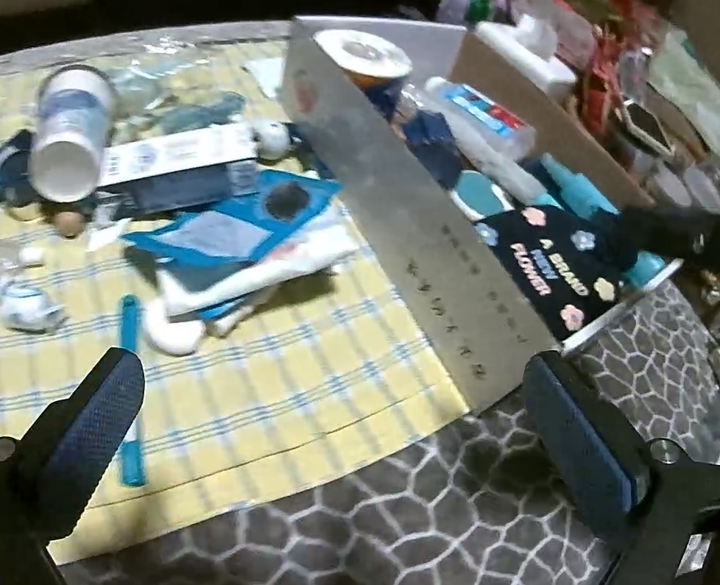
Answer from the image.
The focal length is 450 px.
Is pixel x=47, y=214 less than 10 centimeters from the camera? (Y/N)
N
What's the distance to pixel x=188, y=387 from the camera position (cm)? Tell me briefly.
Pixel x=188, y=387 appears at a camera distance of 28 centimeters.
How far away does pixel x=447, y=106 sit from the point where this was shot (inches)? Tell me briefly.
The estimated depth of pixel x=447, y=106 from the camera is 20 inches.
